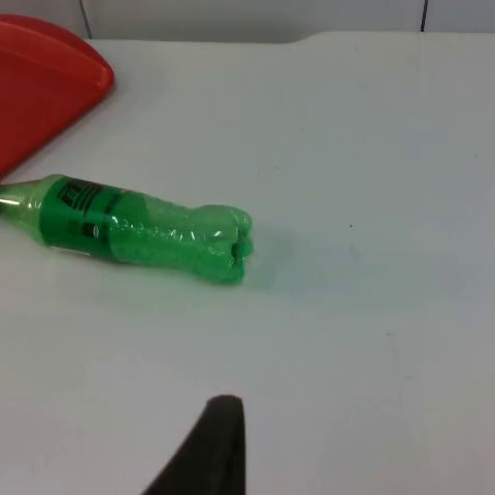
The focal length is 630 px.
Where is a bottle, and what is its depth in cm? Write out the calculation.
Pixel: (116, 224)
Opposite edges: (102, 257), (115, 187)
Apparent span = √((115 - 102)² + (257 - 187)²) = 71 px
Real span ≈ 5.5 cm
Depth = focal length × real span / apparent span = 630 × 5.5 / 71 = 48.8 cm
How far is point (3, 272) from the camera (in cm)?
51.0
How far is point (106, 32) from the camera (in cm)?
76.0
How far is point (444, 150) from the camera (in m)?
0.587
